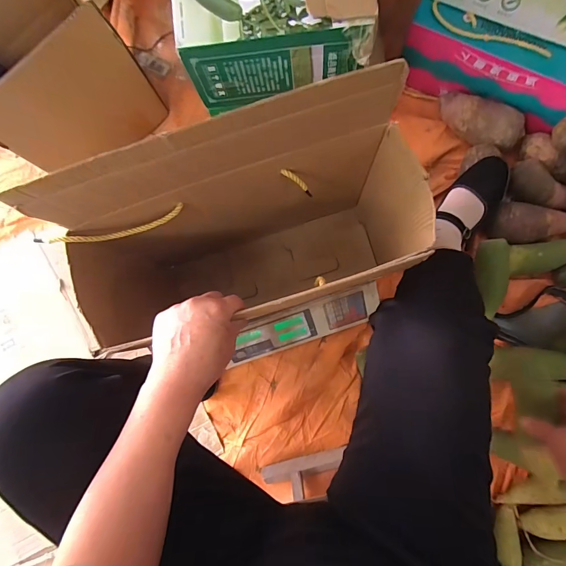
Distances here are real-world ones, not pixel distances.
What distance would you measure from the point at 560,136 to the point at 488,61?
183 millimetres

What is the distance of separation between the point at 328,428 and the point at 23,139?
0.723 metres

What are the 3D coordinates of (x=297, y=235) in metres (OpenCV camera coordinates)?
(0.026, -0.082, 0.620)

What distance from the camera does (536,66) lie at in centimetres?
61.7

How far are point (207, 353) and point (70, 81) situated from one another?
0.508 metres

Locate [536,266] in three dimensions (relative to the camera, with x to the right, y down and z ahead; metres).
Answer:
(0.483, -0.030, 0.654)

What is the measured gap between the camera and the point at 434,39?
631 mm

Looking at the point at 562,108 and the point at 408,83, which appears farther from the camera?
the point at 408,83

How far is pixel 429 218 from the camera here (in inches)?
13.85

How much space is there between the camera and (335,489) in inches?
16.14

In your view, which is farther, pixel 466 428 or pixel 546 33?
pixel 546 33

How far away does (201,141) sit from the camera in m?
0.298

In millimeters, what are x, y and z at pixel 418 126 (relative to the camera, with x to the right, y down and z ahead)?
(278, -318, 731)

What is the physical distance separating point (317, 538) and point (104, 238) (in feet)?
1.287

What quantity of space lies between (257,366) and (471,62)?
68.6 centimetres

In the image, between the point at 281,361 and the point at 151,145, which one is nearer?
the point at 151,145

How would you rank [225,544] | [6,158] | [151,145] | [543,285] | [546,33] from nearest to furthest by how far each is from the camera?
[151,145]
[225,544]
[546,33]
[543,285]
[6,158]

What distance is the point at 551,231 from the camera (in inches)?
25.49

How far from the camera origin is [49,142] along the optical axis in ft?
1.940

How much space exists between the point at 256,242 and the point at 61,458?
402 millimetres

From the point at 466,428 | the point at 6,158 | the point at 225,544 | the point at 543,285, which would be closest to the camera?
the point at 466,428

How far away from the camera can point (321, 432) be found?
676 mm

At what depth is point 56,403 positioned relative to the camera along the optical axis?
12.93 inches
